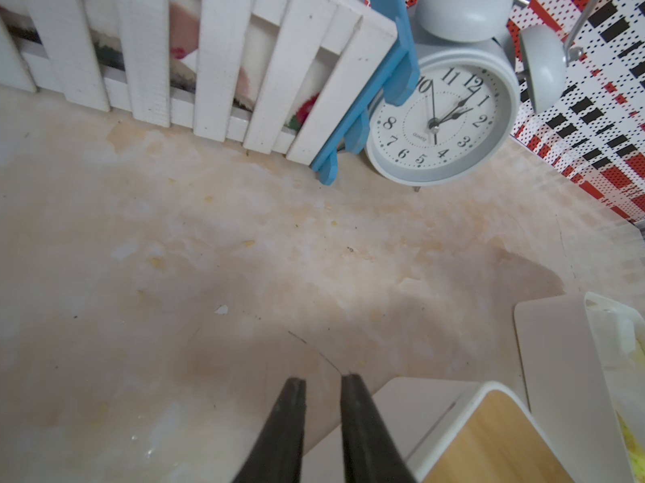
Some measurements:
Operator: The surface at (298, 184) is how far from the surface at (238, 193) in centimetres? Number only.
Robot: 4.6
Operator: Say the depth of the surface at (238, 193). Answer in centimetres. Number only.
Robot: 17.8
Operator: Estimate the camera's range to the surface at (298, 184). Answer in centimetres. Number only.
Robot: 20.3
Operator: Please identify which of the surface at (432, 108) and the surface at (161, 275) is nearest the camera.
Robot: surface at (161, 275)
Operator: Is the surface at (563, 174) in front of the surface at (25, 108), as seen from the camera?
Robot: no
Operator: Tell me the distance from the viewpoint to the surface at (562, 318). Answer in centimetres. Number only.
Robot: 23.9
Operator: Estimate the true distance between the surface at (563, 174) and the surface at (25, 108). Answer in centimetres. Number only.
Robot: 66.3
